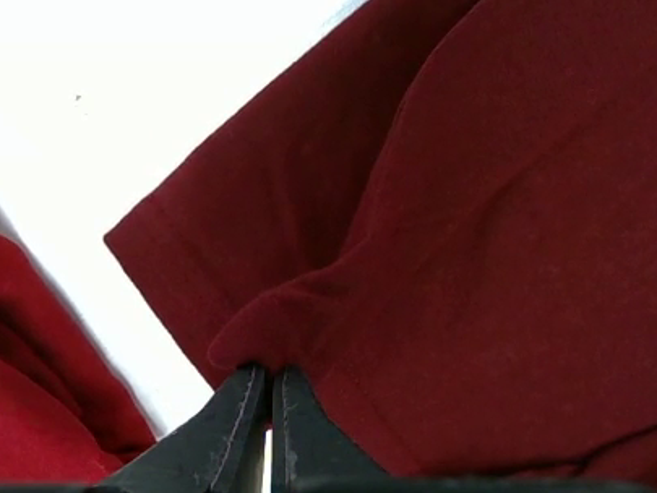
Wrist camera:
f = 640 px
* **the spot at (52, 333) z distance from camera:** 20.9 cm
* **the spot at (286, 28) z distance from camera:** 18.5 cm
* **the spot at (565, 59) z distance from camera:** 17.8 cm
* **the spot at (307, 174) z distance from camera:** 19.5 cm
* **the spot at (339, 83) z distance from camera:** 18.6 cm
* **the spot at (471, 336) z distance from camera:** 21.3 cm
